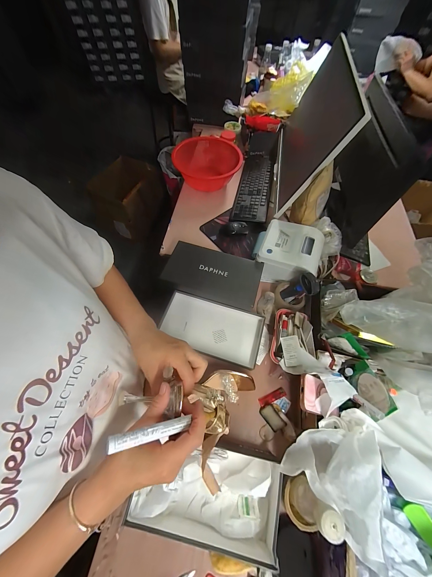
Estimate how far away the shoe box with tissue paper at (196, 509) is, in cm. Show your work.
Edges: (125, 519), (278, 566)
Actual span ≈ 34.2 cm
Span in pixels = √((278 - 125)² + (566 - 519)²) = 160 px
Focal length ≈ 210 px
Depth = focal length × actual span / span in pixels = 210 × 34.2 / 160 = 44.9 cm
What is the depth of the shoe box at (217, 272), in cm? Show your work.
Edges: (164, 265), (257, 291)
Actual span ≈ 31.0 cm
Span in pixels = √((257 - 164)² + (291 - 265)²) = 97 px
Depth = focal length × actual span / span in pixels = 210 × 31.0 / 97 = 67.1 cm
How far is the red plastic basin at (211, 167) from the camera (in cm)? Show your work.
Edges: (172, 162), (243, 162)
Actual span ≈ 31.6 cm
Span in pixels = 243 - 172 = 71 px
Depth = focal length × actual span / span in pixels = 210 × 31.6 / 71 = 93.5 cm
